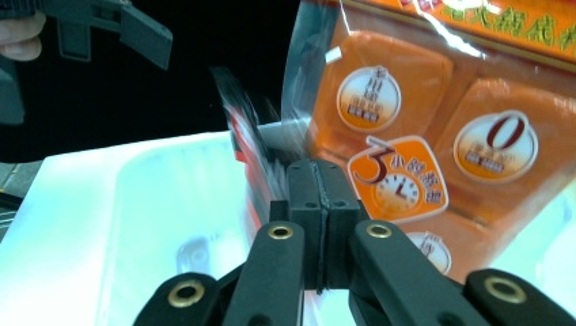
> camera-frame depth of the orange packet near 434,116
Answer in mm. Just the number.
155
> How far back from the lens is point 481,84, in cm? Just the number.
14.2
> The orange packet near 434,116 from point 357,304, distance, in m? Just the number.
0.119
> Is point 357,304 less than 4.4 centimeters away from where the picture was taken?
nope
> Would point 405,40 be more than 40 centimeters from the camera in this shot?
nope
